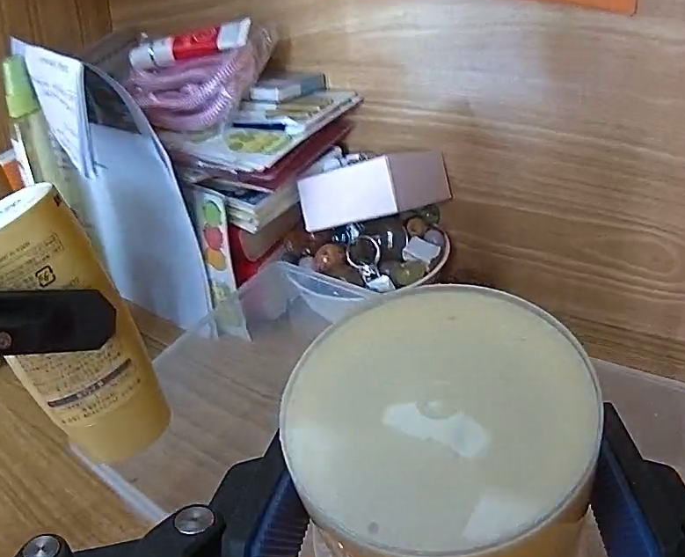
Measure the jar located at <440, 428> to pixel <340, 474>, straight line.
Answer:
Close to 0.7 inches.
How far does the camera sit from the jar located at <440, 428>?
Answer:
I'd estimate 3.3 inches.
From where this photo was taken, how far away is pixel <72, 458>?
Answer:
Maybe 12.1 inches.
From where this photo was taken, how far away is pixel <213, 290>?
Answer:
Pixel <213, 290> sits about 14.6 inches away.
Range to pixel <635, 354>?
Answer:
12.5 inches from the camera.
